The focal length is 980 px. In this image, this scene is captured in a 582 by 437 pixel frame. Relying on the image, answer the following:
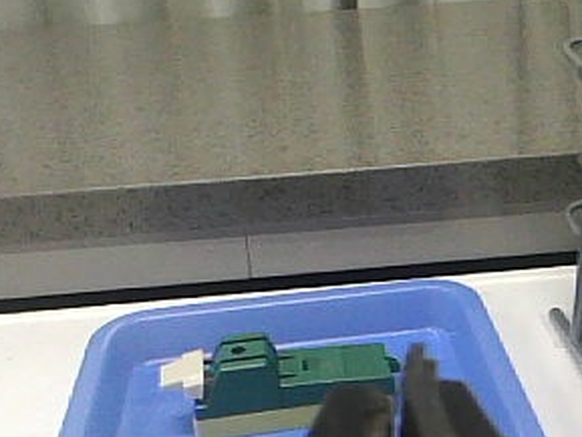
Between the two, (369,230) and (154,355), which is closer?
(154,355)

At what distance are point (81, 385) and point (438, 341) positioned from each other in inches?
9.12

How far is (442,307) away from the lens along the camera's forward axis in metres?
0.677

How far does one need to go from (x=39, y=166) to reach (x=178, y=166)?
0.114 meters

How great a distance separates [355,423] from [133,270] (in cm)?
67.9

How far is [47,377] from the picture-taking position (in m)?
0.684

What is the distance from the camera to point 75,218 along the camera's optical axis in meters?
0.750

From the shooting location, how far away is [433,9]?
1256mm

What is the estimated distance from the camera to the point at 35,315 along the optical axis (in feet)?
2.533

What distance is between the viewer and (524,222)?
2.457 ft

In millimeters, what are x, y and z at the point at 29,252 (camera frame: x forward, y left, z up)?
(764, 194, -26)

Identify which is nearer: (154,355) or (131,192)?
(154,355)

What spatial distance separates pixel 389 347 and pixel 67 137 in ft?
1.191

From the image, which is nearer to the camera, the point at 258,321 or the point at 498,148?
the point at 258,321

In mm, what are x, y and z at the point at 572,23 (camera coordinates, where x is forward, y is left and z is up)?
(1122, -327, 227)

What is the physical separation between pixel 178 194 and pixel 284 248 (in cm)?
9.1

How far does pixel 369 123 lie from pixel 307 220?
12.8 cm

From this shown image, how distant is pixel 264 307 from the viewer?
68.2 cm

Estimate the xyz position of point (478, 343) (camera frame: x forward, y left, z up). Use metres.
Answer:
(0.614, -0.118, -0.079)

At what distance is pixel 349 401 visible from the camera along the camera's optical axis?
0.112 m

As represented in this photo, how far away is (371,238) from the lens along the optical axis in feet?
2.487
